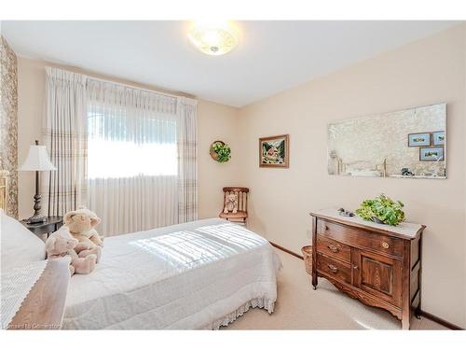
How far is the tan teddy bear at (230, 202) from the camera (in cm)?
369.7
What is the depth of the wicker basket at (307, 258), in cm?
251.0
